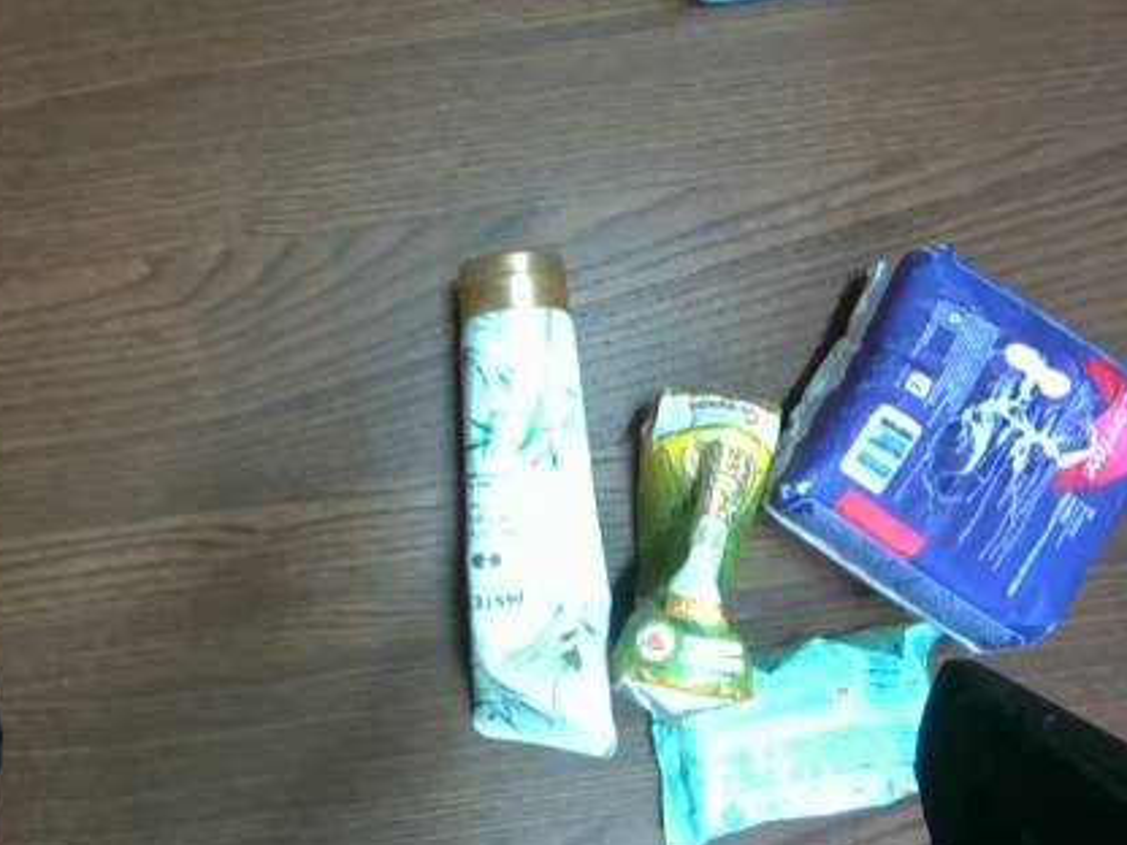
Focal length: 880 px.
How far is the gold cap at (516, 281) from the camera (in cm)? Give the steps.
Physical span ≈ 4.6 cm
Edges: (459, 288), (564, 276)
Apparent span = √((564 - 459)² + (288 - 276)²) = 106 px
Distance from the camera = focal length × physical span / apparent span = 880 × 4.6 / 106 = 38.2 cm
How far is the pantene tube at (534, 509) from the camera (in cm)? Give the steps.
Physical span ≈ 20.3 cm
Edges: (525, 252), (544, 742)
Apparent span = √((544 - 525)² + (742 - 252)²) = 490 px
Distance from the camera = focal length × physical span / apparent span = 880 × 20.3 / 490 = 36.5 cm
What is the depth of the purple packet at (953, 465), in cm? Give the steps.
Physical span ≈ 13.3 cm
Edges: (878, 587), (1047, 315)
Apparent span = √((1047 - 878)² + (587 - 315)²) = 320 px
Distance from the camera = focal length × physical span / apparent span = 880 × 13.3 / 320 = 36.6 cm
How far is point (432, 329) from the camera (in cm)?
41.7
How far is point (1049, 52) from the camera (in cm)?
44.0
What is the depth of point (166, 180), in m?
0.425
